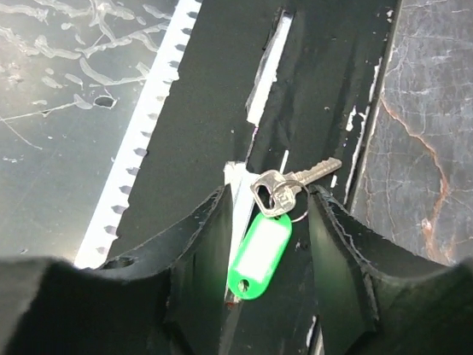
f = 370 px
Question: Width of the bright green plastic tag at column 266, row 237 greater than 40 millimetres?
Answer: no

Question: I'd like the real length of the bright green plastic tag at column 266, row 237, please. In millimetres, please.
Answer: 44 millimetres

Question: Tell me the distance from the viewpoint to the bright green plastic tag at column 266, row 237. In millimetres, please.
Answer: 195 millimetres

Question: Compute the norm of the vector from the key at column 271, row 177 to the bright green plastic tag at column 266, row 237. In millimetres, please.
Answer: 32 millimetres

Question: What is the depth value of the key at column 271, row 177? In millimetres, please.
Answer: 203 millimetres

